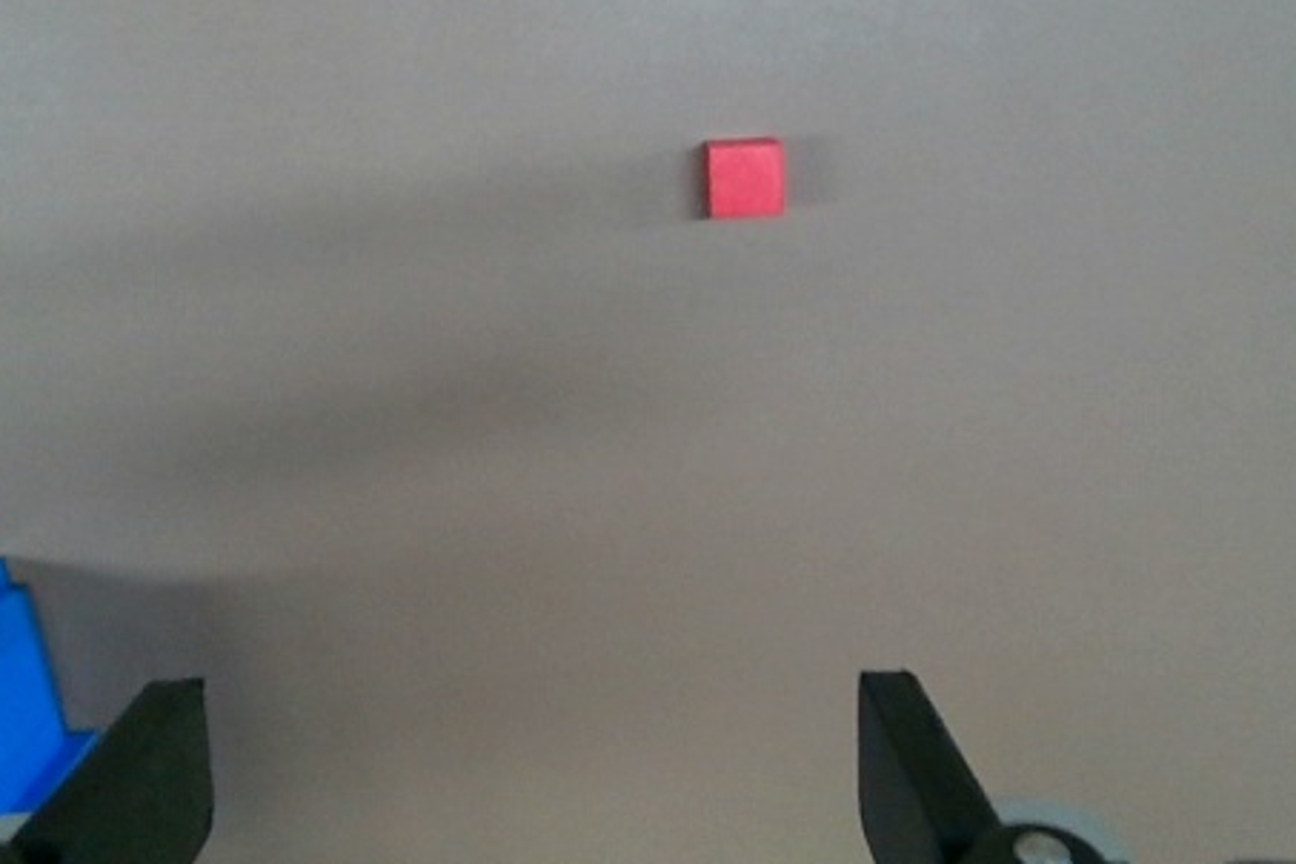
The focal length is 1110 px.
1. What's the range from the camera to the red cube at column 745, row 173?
~21.2 inches
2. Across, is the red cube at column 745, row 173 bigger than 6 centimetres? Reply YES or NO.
NO
